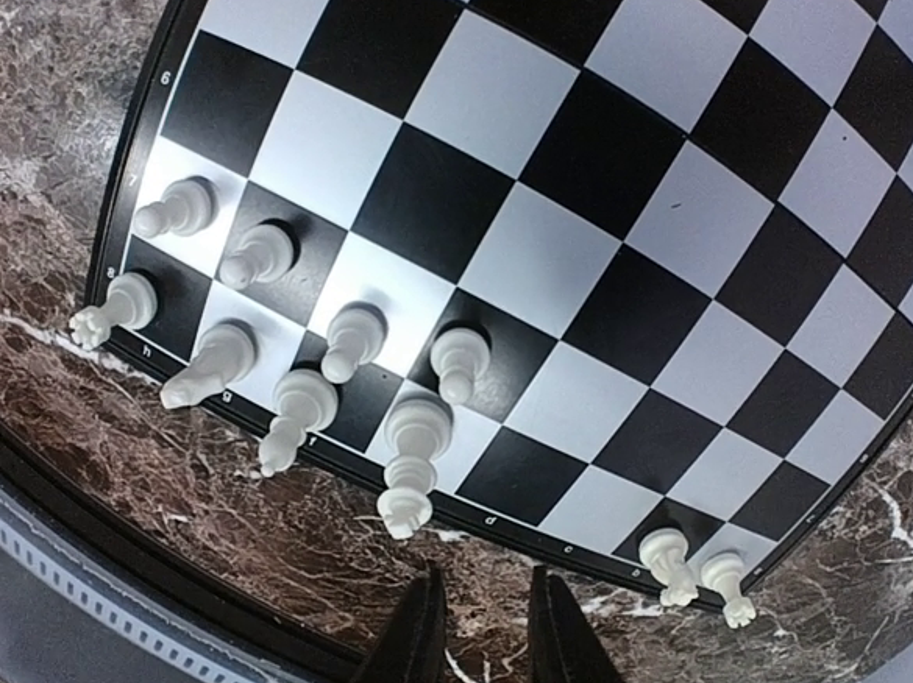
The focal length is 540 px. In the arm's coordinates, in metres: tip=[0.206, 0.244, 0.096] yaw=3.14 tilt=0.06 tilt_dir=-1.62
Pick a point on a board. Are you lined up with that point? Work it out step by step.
Board: at (625, 187)
Spot straight below the gripper: (486, 419)
Offset right in the picture ≈ 0.035 m
Offset up in the picture ≈ 0.067 m
Picture right, in the arm's axes = (cos(yaw), sin(yaw)) = (cos(3.14), sin(3.14)) = (-1.000, 0.002)
Picture up, in the arm's axes = (-sin(yaw), cos(yaw)) = (-0.002, -1.000)
Move = offset right × picture right + offset up × picture up = 0.035 × (-1.000, 0.002) + 0.067 × (-0.002, -1.000) = (-0.035, -0.067) m
Goal = tip + move = (0.206, 0.244) + (-0.035, -0.067) = (0.171, 0.177) m
Distance to move = √((-0.035)² + (-0.067)²) = 0.076 m
Lined up (within 0.02 m)? 0.076 ≥ 0.02, so no
